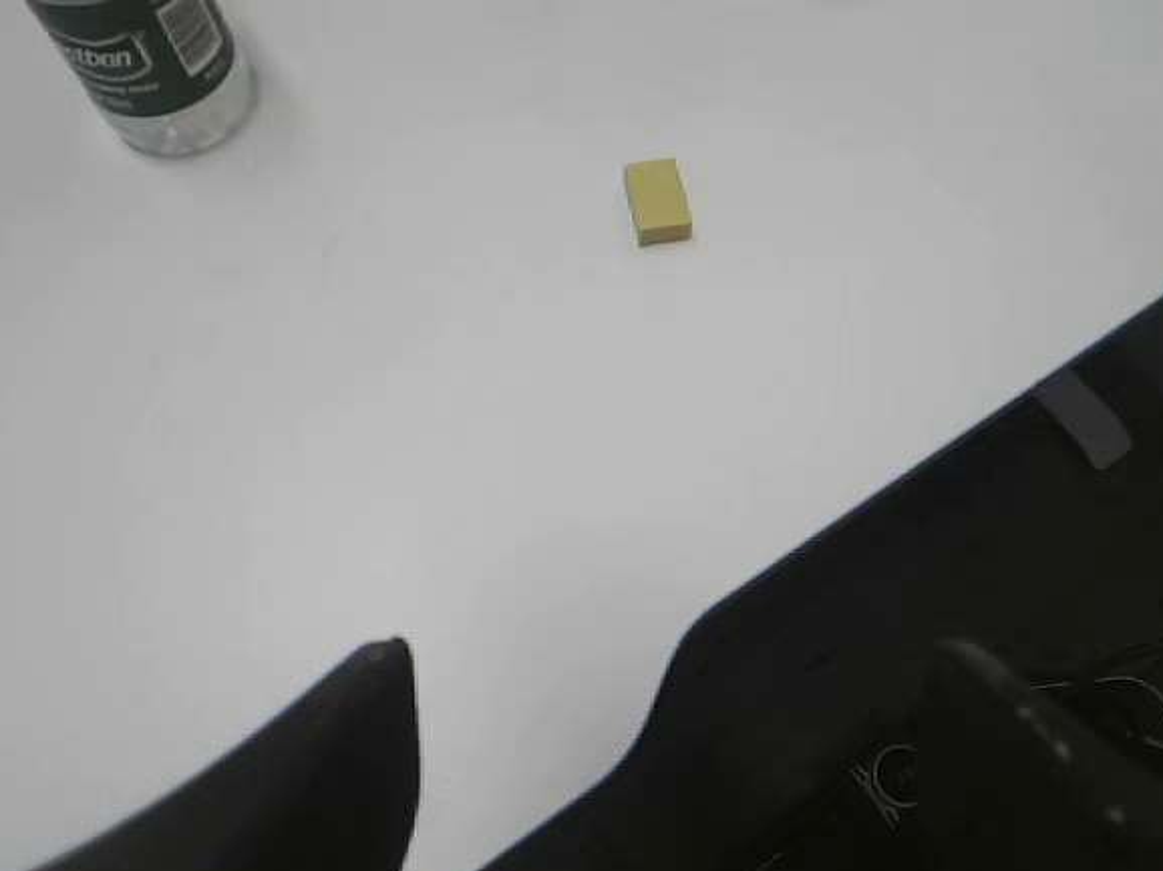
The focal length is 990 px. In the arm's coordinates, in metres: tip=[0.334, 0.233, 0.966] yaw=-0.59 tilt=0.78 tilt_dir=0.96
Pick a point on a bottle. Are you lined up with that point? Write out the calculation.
Bottle: at (163, 69)
Spot straight below the gripper: (624, 858)
Gap right in the image ≈ -0.174 m
Gap up in the image ≈ 0.249 m
Image right, in the arm's axes = (cos(yaw), sin(yaw)) = (cos(-0.59), sin(-0.59)) = (0.831, -0.556)
Image up, in the arm's axes = (-sin(yaw), cos(yaw)) = (0.556, 0.831)
Move = gap right · image right + gap up · image up = -0.174 · (0.831, -0.556) + 0.249 · (0.556, 0.831) = (-0.006, 0.304) m
New position = tip + move = (0.334, 0.233) + (-0.006, 0.304) = (0.328, 0.537) m
Length of the move = √((-0.006)² + 0.304²) = 0.304 m
Lined up (within 0.02 m)? 0.304 ≥ 0.02, so no
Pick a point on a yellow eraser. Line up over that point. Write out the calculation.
Yellow eraser: at (654, 190)
Spot straight below the gripper: (624, 858)
Gap right in the image ≈ 0.003 m
Gap up in the image ≈ 0.226 m
Image right, in the arm's axes = (cos(yaw), sin(yaw)) = (cos(-0.59), sin(-0.59)) = (0.831, -0.556)
Image up, in the arm's axes = (-sin(yaw), cos(yaw)) = (0.556, 0.831)
Move = gap right · image right + gap up · image up = 0.003 · (0.831, -0.556) + 0.226 · (0.556, 0.831) = (0.128, 0.186) m
New position = tip + move = (0.334, 0.233) + (0.128, 0.186) = (0.462, 0.419) m
Length of the move = √(0.128² + 0.186²) = 0.226 m
Lined up to begin with (within 0.02 m)? 0.226 ≥ 0.02, so no
